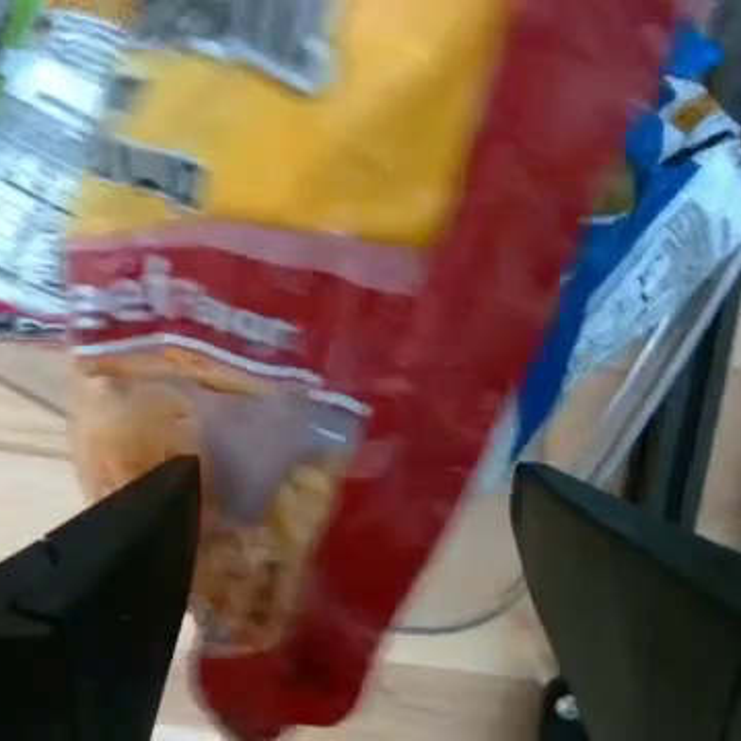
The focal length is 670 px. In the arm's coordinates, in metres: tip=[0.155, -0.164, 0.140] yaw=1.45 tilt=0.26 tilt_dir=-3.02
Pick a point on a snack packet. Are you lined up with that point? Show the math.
Snack packet: pixel (353, 155)
Where the gripper would land: (360, 481)
Gap right in the image ≈ -0.002 m
Gap up in the image ≈ 0.054 m
Image right, in the arm's axes = (cos(yaw), sin(yaw)) = (cos(1.45), sin(1.45)) = (0.121, 0.993)
Image up, in the arm's axes = (-sin(yaw), cos(yaw)) = (-0.993, 0.121)
Move = gap right * image right + gap up * image up = -0.002 * (0.121, 0.993) + 0.054 * (-0.993, 0.121) = (-0.054, 0.005) m
New position = tip + move = (0.155, -0.164) + (-0.054, 0.005) = (0.101, -0.159) m
Length of the move = sqrt((-0.054)^2 + 0.005^2) = 0.054 m
Lined up (within 0.02 m)? 0.054 >= 0.02, so no
